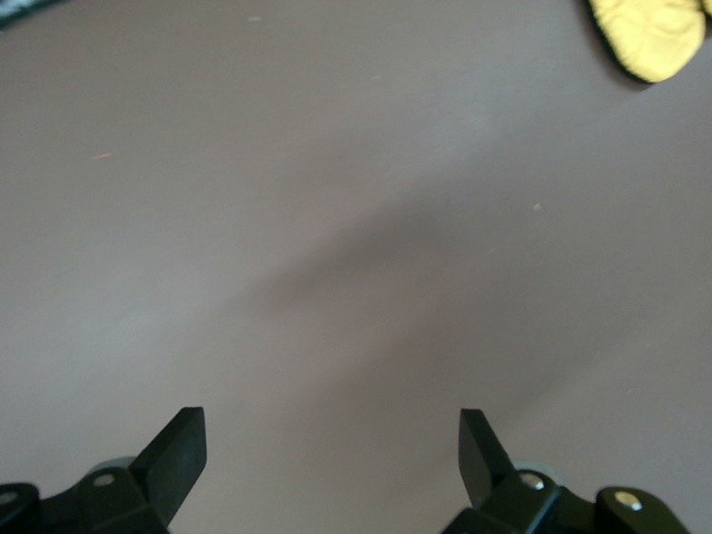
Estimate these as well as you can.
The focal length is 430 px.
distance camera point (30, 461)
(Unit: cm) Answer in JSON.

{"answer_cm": 32.1}

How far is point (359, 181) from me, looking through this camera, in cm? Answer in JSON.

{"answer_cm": 35.3}

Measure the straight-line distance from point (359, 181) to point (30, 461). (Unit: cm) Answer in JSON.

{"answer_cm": 32.9}

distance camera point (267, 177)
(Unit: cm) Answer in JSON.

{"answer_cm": 33.9}

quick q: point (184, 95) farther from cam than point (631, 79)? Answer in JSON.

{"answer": false}

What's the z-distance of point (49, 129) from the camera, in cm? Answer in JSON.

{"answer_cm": 30.8}

